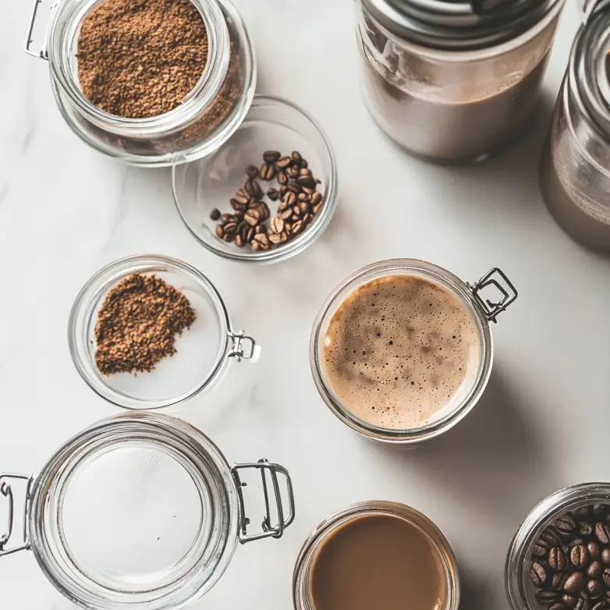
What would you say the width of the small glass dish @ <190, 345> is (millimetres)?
Around 74 mm, I'd say.
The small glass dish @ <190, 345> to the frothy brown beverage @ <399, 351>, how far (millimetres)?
Somewhere around 111 mm.
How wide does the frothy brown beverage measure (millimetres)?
Somewhere near 68 mm.
